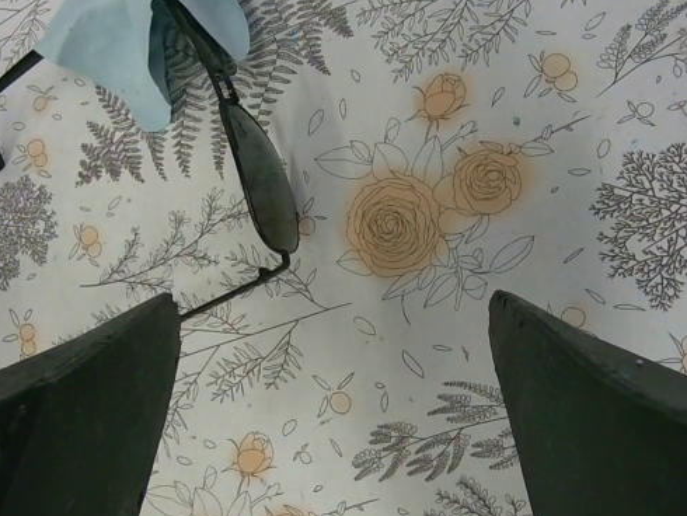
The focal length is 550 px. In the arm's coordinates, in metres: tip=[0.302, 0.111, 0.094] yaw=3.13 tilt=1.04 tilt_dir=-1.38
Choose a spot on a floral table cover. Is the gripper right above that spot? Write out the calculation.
Floral table cover: pixel (518, 93)
Going straight down, the gripper lands at: (399, 310)
Error right in the image ≈ 0.051 m
Error up in the image ≈ 0.086 m
Image right, in the arm's axes = (cos(yaw), sin(yaw)) = (cos(3.13), sin(3.13)) = (-1.000, 0.012)
Image up, in the arm's axes = (-sin(yaw), cos(yaw)) = (-0.012, -1.000)
Move = error right × image right + error up × image up = 0.051 × (-1.000, 0.012) + 0.086 × (-0.012, -1.000) = (-0.052, -0.085) m
New position = tip + move = (0.302, 0.111) + (-0.052, -0.085) = (0.250, 0.026) m
Distance to move = √((-0.052)² + (-0.085)²) = 0.100 m
Lined up (within 0.02 m)? 0.100 ≥ 0.02, so no
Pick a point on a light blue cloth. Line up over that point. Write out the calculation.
Light blue cloth: pixel (103, 35)
Going straight down, the gripper lands at: (399, 310)
Error right in the image ≈ -0.124 m
Error up in the image ≈ 0.125 m
Image right, in the arm's axes = (cos(yaw), sin(yaw)) = (cos(3.13), sin(3.13)) = (-1.000, 0.012)
Image up, in the arm's axes = (-sin(yaw), cos(yaw)) = (-0.012, -1.000)
Move = error right × image right + error up × image up = -0.124 × (-1.000, 0.012) + 0.125 × (-0.012, -1.000) = (0.122, -0.126) m
New position = tip + move = (0.302, 0.111) + (0.122, -0.126) = (0.424, -0.015) m
Distance to move = √(0.122² + (-0.126)²) = 0.175 m
Lined up before the move (within 0.02 m)? 0.175 ≥ 0.02, so no
